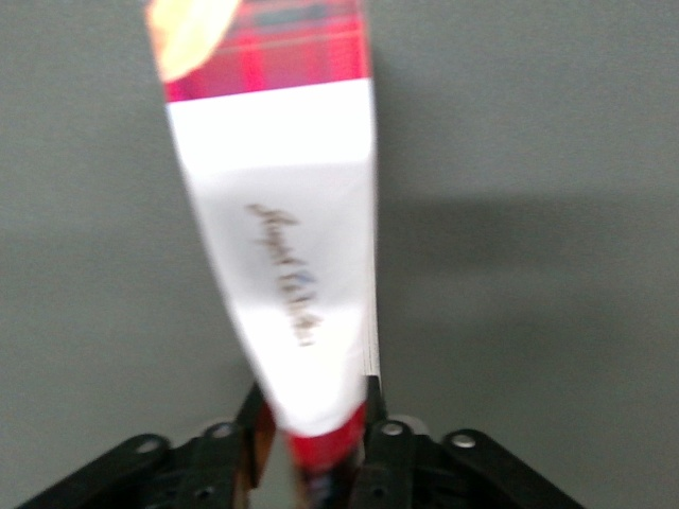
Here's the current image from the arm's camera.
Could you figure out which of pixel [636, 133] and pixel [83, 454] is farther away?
Pixel [83, 454], it's more distant.
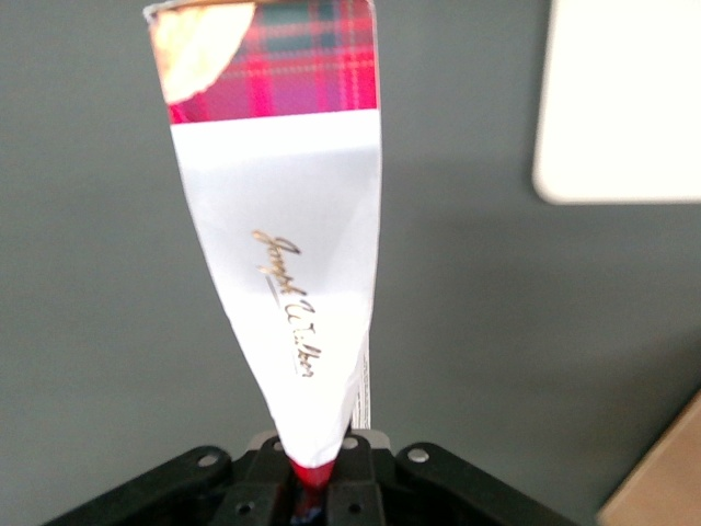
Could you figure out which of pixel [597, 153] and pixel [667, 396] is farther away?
Pixel [667, 396], it's more distant.
